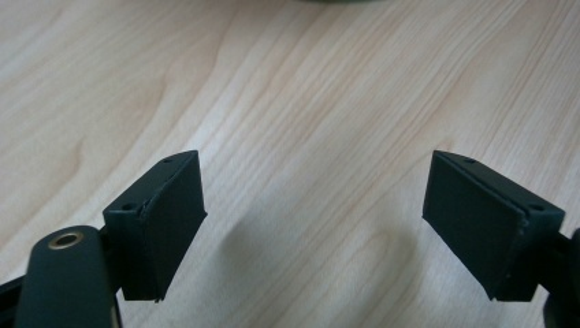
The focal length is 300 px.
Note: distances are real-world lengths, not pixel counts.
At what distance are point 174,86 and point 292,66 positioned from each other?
0.062 meters

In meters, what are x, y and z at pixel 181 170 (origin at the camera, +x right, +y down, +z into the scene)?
(-0.030, 0.002, 0.082)

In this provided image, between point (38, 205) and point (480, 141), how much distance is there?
0.195m

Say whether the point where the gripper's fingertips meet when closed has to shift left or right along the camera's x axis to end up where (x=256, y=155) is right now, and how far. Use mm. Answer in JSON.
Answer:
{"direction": "left", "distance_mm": 25}

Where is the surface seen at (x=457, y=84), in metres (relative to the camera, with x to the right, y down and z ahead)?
(0.081, -0.039, 0.144)

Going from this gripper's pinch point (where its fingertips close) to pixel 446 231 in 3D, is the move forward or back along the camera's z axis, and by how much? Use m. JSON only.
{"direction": "back", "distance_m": 0.028}

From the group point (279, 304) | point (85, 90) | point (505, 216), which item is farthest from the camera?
point (85, 90)

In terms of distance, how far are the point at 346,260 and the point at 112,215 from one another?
8.0 centimetres

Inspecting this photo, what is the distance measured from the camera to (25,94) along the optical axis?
0.514ft

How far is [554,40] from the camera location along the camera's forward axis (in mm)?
153

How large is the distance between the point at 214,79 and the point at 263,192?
0.224ft

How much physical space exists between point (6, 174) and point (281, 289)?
13.7 centimetres

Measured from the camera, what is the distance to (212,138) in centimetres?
13.8

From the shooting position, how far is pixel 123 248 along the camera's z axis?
0.213 ft

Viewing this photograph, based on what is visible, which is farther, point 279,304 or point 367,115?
point 367,115

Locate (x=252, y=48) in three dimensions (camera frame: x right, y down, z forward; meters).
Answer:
(-0.021, -0.063, 0.162)

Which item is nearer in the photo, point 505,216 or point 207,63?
point 505,216

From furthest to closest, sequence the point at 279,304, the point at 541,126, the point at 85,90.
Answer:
the point at 85,90 > the point at 541,126 > the point at 279,304

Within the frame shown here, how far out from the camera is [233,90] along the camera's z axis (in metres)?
0.149

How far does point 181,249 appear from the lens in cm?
8.1

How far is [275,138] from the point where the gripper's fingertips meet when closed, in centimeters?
3.3

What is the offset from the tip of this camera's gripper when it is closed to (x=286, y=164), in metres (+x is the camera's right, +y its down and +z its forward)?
(-0.011, -0.007, 0.016)

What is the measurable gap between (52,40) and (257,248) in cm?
17.7

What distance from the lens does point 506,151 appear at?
0.415ft

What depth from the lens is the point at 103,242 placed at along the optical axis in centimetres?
6.6

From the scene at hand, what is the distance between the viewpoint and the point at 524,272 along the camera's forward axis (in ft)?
0.204
